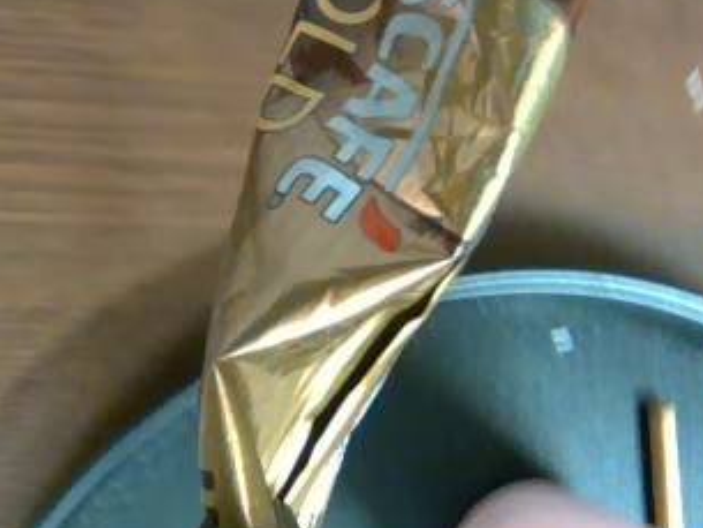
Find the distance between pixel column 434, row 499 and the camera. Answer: About 0.247 m
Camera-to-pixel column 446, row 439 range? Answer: About 0.245 m
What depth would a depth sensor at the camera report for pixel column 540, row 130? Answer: About 0.245 m
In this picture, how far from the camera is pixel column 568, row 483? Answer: About 0.259 m
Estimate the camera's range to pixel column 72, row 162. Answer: About 0.207 m
